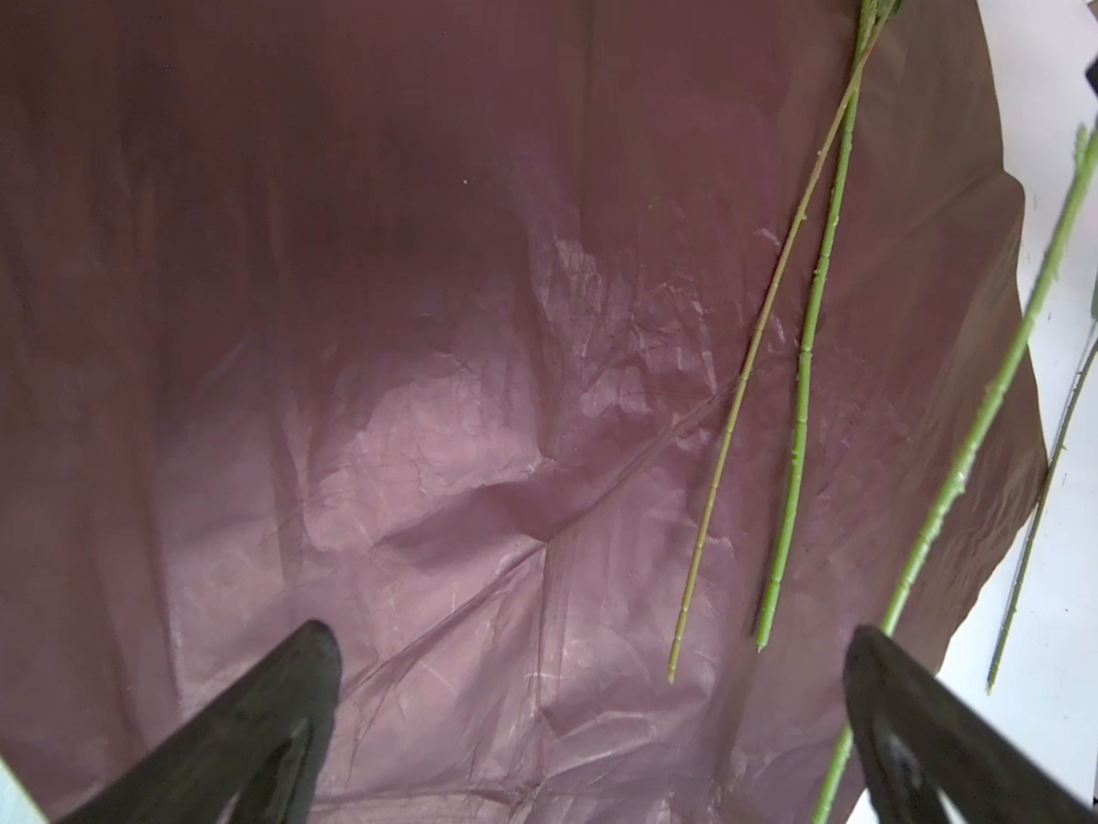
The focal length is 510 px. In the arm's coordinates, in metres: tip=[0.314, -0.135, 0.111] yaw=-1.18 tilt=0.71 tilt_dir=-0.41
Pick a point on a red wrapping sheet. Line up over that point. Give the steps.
Red wrapping sheet: at (332, 200)
Spot straight below the gripper: (437, 524)
Error right in the picture: about -0.033 m
Error up in the picture: about 0.100 m
Picture right, in the arm's axes = (cos(yaw), sin(yaw)) = (cos(-1.18), sin(-1.18)) = (0.381, -0.925)
Picture up, in the arm's axes = (-sin(yaw), cos(yaw)) = (0.925, 0.381)
Move = error right * picture right + error up * picture up = -0.033 * (0.381, -0.925) + 0.100 * (0.925, 0.381) = (0.080, 0.069) m
Target = tip + move = (0.314, -0.135) + (0.080, 0.069) = (0.394, -0.066) m
Distance to move = sqrt(0.080^2 + 0.069^2) = 0.106 m
Lined up already (within 0.02 m)? 0.106 >= 0.02, so no
